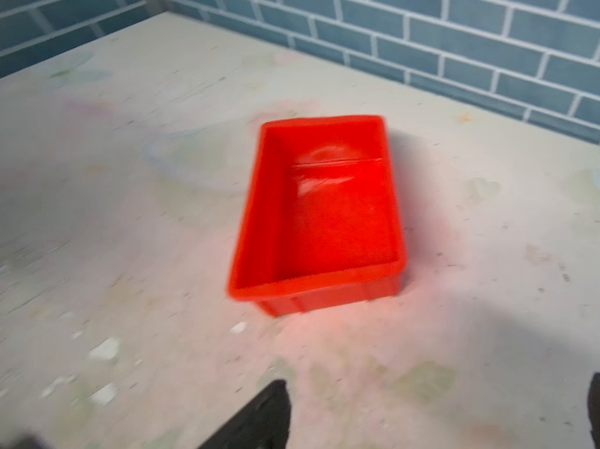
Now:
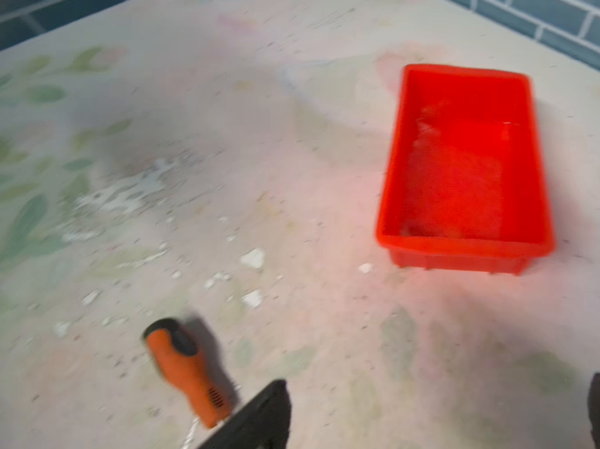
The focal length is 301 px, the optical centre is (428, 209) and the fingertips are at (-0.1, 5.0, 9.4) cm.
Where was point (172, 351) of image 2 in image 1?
out of view
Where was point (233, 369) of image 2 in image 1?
out of view
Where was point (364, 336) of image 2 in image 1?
[239, 399]
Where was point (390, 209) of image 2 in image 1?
[245, 262]
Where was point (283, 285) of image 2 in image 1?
[142, 369]
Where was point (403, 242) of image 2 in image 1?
[258, 292]
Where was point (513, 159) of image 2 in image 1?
[379, 190]
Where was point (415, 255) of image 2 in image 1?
[280, 302]
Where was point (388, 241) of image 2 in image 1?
[242, 294]
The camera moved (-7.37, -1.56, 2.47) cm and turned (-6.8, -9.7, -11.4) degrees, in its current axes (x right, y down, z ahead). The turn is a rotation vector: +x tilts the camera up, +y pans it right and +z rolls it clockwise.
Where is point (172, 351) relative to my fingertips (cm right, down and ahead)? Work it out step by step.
In image 1: out of view, so can't triangulate
Estimated depth ≈ 21.1 cm
Right of the camera ≈ -18.1 cm
Down from the camera ≈ 9.3 cm
From the fingertips = (right, down, depth) − fingertips = (-18.1, 9.3, 21.1) − (-0.1, 5.0, 9.4) = (-18.0, 4.3, 11.7) cm
Would the fingertips close on that exact spot? no
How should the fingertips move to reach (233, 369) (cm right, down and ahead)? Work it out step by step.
In image 1: out of view, so can't triangulate
Estimated depth ≈ 22.7 cm
Right of the camera ≈ -14.8 cm
Down from the camera ≈ 11.3 cm
From the fingertips = (right, down, depth) − fingertips = (-14.8, 11.3, 22.7) − (-0.1, 5.0, 9.4) = (-14.7, 6.3, 13.3) cm
Would the fingertips close on that exact spot? no
